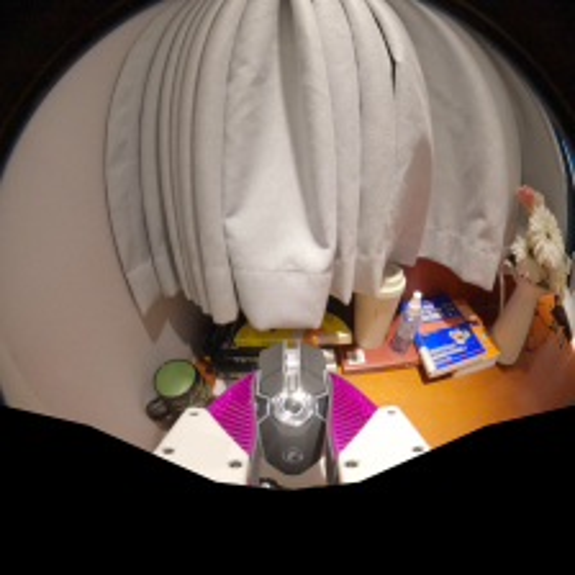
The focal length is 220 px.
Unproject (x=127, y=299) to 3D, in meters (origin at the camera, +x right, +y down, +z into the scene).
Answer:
(-0.237, 0.018, 0.268)

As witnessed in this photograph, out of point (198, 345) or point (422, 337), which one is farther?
point (198, 345)

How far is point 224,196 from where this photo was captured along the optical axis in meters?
0.208

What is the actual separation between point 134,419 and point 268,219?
13.79 inches

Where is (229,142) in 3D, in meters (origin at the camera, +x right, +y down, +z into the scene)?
(-0.059, -0.145, 0.186)

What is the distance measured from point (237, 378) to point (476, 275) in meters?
0.477

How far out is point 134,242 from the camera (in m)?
0.263

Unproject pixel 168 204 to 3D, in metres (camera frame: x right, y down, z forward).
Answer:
(-0.157, -0.109, 0.250)

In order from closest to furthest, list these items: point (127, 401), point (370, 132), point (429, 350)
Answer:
point (370, 132) < point (127, 401) < point (429, 350)

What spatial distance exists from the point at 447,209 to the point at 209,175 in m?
0.417

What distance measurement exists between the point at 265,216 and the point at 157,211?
0.577 feet

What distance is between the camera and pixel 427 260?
1.450ft

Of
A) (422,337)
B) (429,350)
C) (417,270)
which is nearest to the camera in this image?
(429,350)

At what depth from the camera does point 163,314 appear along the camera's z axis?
36.2 cm

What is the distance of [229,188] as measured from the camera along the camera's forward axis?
207 mm

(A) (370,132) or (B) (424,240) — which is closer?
(A) (370,132)

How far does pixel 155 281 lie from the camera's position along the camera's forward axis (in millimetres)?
314

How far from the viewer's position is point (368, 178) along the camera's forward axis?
0.711 feet

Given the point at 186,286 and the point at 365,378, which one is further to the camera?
the point at 365,378

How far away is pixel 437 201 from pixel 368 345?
32.3cm

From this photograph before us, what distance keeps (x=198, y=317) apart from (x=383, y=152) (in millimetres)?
488

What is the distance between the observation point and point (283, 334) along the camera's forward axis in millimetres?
389

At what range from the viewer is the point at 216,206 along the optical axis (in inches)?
8.05
